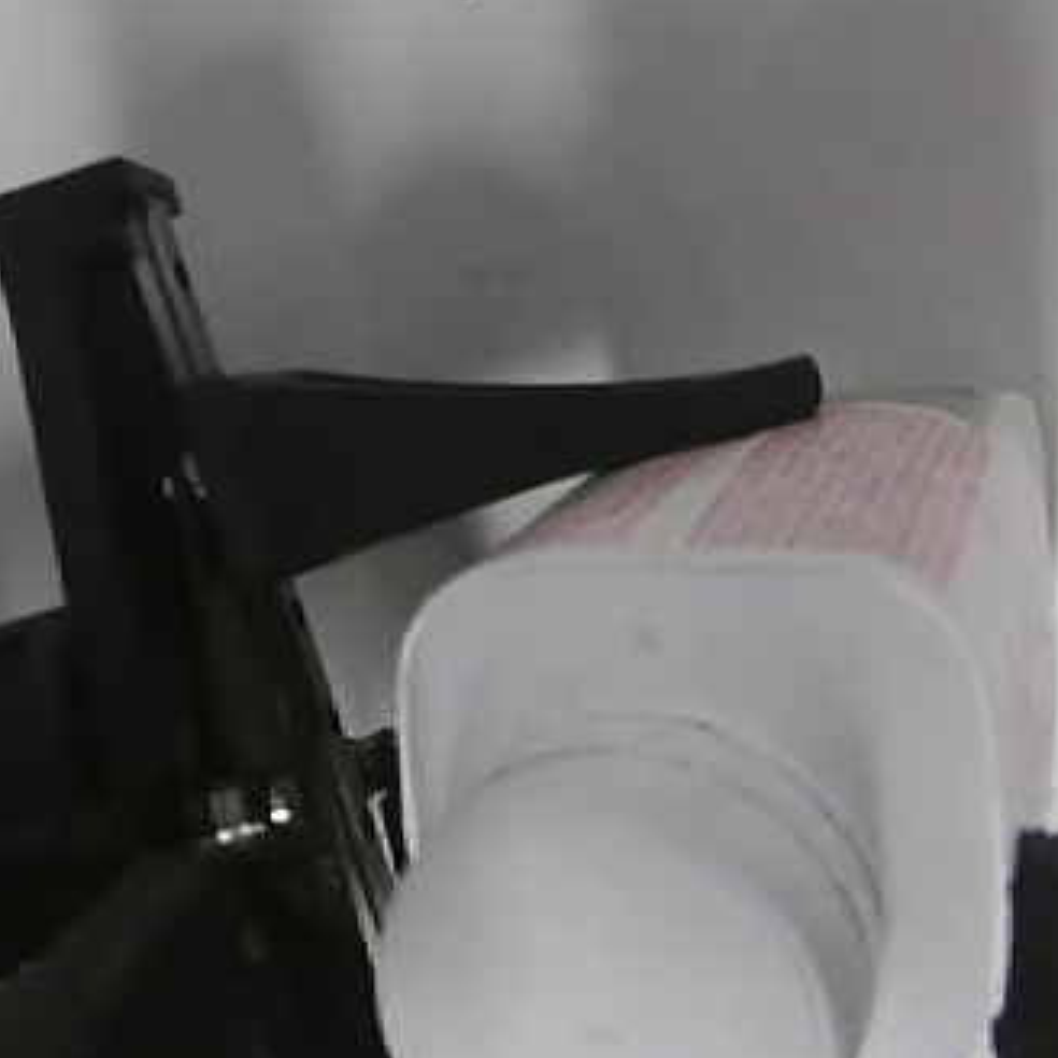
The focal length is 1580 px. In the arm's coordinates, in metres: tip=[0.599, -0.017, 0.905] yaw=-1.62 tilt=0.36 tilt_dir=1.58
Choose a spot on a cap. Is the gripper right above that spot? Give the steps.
Cap: at (624, 1024)
Spot straight below the gripper: (630, 956)
Offset right in the image ~ 0.003 m
Offset up in the image ~ 0.000 m
Image right, in the arm's axes = (cos(yaw), sin(yaw)) = (cos(-1.62), sin(-1.62)) = (-0.049, -0.999)
Image up, in the arm's axes = (-sin(yaw), cos(yaw)) = (0.999, -0.049)
Move = offset right * image right + offset up * image up = 0.003 * (-0.049, -0.999) + 0.000 * (0.999, -0.049) = (0.000, -0.003) m
Target = tip + move = (0.599, -0.017) + (0.000, -0.003) = (0.599, -0.020) m
Length of the move = sqrt(0.000**2 + (-0.003)**2) = 0.003 m
Lined up (within 0.02 m)? 0.003 < 0.02, so yes
